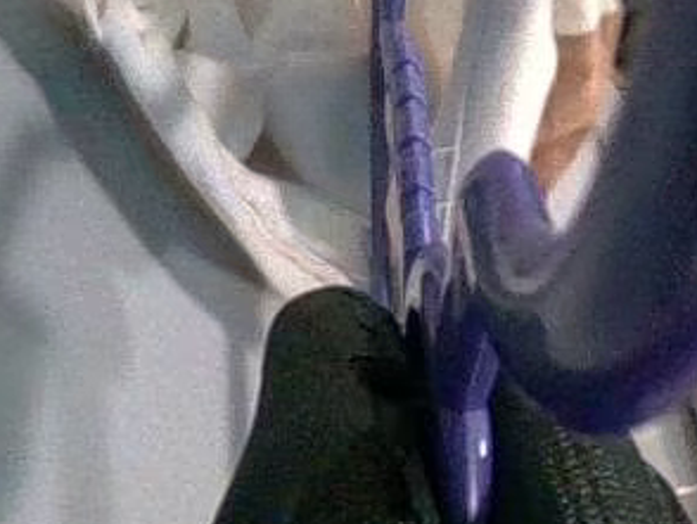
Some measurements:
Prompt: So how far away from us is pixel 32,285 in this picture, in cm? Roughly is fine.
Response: ~19 centimeters

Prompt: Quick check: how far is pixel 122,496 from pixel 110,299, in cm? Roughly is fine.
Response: ~5 centimeters

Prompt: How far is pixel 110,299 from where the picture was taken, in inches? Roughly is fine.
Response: ~8 inches

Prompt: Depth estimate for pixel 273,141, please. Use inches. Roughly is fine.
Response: ~9 inches

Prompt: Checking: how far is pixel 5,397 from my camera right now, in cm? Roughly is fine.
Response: ~17 centimeters

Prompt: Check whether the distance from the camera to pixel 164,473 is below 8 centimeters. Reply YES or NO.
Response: NO

